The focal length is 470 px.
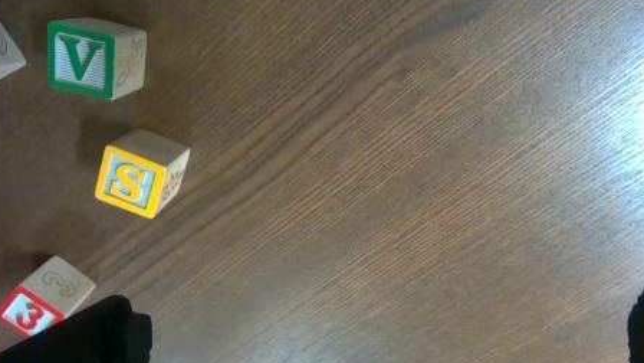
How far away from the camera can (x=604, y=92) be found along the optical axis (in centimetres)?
22.0

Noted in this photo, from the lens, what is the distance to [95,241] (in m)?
0.289

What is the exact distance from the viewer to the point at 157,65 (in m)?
0.243

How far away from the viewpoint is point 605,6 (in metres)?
0.205

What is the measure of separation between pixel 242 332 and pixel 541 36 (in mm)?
243

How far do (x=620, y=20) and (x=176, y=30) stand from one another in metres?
0.217

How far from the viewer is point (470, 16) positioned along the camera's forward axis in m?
0.215

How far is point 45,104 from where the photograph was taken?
0.259 metres

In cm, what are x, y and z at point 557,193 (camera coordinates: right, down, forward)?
(12.8, 0.7, 24.4)

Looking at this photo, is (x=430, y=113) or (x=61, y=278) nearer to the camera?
(x=430, y=113)

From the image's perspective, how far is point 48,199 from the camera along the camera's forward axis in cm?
28.2

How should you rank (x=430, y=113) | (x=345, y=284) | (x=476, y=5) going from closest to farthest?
(x=476, y=5)
(x=430, y=113)
(x=345, y=284)

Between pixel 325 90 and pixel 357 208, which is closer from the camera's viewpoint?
pixel 325 90

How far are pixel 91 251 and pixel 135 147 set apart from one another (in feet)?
0.298

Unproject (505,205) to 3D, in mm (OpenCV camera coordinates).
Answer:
(101, 13, 250)

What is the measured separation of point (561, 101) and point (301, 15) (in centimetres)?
13.8

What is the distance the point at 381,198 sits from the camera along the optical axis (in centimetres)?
25.7

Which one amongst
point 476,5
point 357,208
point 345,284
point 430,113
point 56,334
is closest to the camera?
point 56,334

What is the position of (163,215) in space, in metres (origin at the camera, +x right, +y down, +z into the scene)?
(-0.090, 0.019, 0.277)

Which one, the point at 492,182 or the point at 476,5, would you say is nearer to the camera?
the point at 476,5

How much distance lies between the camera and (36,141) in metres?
0.268

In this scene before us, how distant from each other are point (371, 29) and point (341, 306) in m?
0.163

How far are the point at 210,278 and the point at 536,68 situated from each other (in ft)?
0.716
